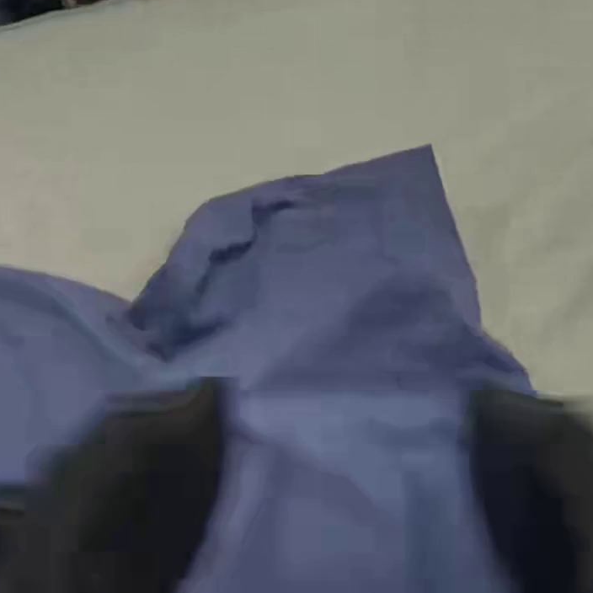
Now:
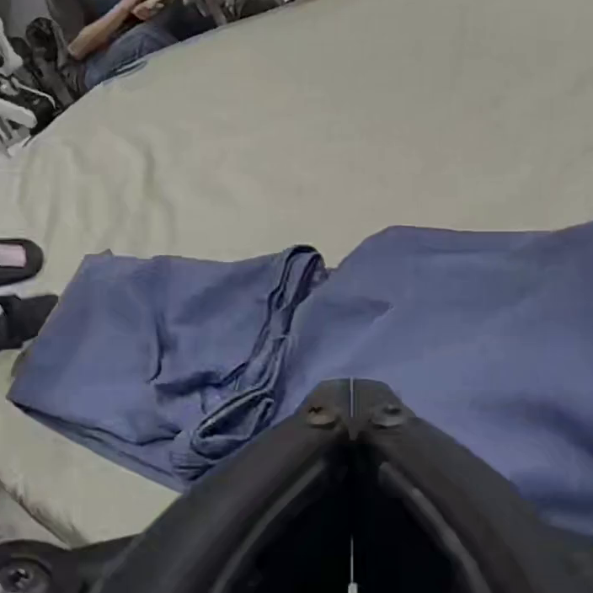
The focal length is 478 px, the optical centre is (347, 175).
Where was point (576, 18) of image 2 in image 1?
[336, 164]
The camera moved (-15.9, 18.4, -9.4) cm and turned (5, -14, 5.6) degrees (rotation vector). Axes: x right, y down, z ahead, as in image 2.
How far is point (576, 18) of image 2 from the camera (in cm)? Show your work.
In image 1: (336, 164)
Lens distortion: too large to triangulate
Estimated depth ≈ 44.7 cm
